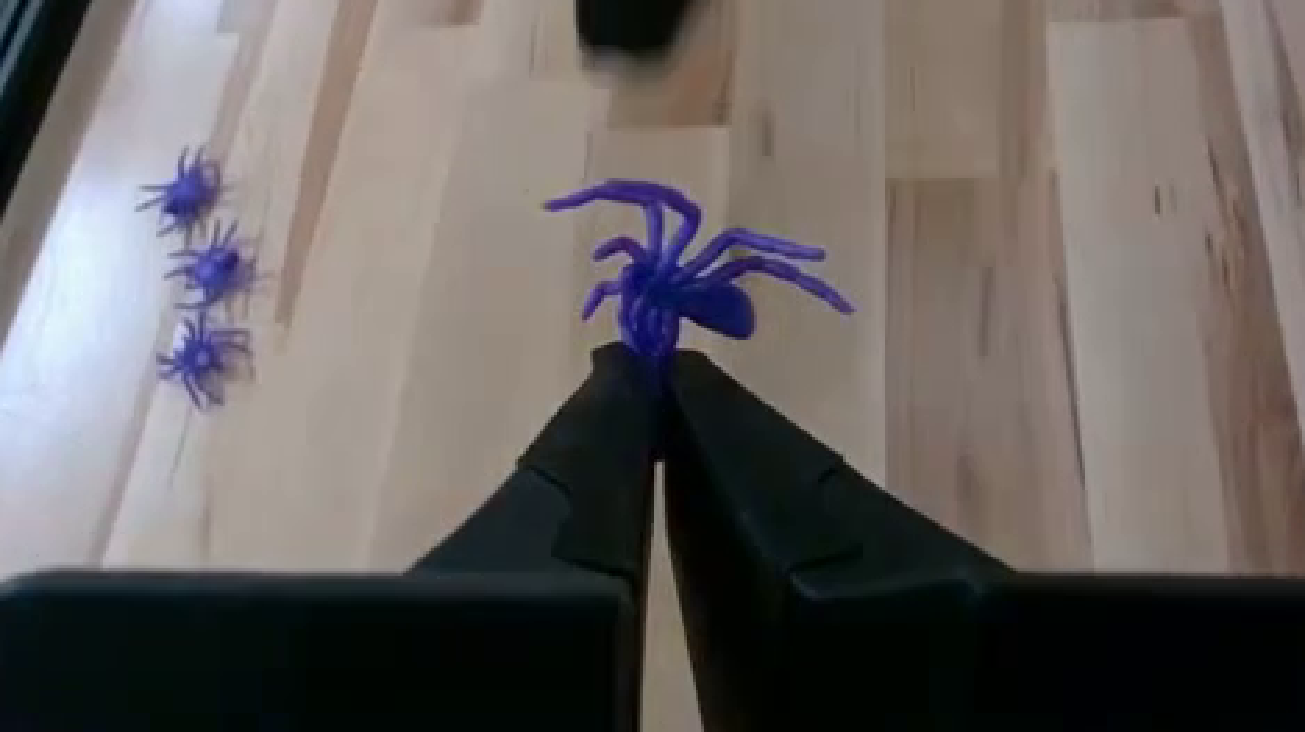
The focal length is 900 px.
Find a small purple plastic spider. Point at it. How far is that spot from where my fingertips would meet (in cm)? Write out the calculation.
Where the fingertips would meet: pixel (662, 398), depth ≈ 11.0 cm
Small purple plastic spider: pixel (187, 196), depth ≈ 31.9 cm
Ahead = object depth - fingertip depth = 31.9 - 11.0 = 20.9 cm
Right of the fingertips ≈ -14.9 cm
Down from the fingertips ≈ -3.5 cm
Straight-line distance = sqrt(ahead^2 + right^2 + down^2) = sqrt(20.9^2 + (-14.9)^2 + (-3.5)^2) = 25.9 cm
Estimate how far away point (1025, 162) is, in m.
0.242
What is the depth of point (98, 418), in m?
0.290
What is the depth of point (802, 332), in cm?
23.9
